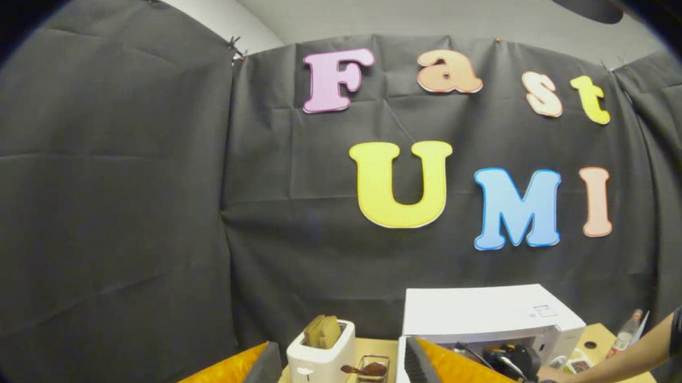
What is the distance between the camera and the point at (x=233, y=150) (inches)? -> 37.5
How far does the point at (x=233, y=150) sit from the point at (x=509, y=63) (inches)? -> 49.0
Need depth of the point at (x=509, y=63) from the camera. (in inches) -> 34.0
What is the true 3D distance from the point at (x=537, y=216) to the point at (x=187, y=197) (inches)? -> 47.7
